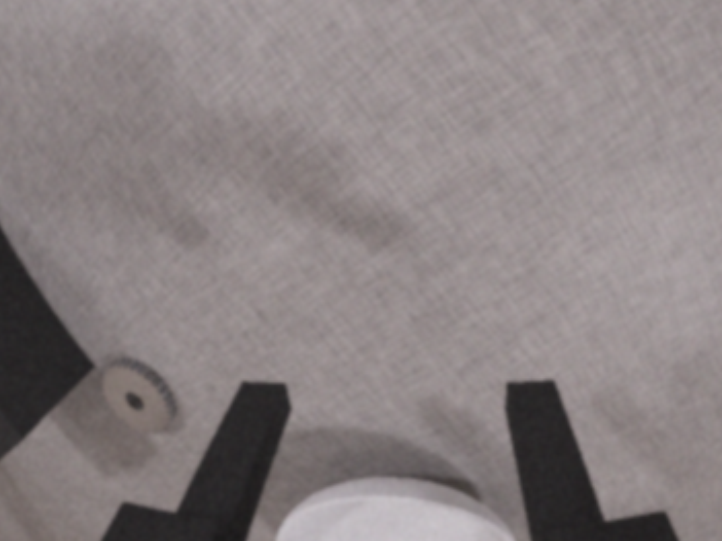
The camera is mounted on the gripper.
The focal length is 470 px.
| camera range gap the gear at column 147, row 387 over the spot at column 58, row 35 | 5.1 centimetres |
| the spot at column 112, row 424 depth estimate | 23.8 centimetres |
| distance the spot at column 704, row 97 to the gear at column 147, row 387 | 26.6 centimetres |
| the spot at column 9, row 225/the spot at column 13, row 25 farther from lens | the spot at column 9, row 225 |
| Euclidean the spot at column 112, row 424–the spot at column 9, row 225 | 12.3 centimetres |
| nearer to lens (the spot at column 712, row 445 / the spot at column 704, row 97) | the spot at column 704, row 97 |
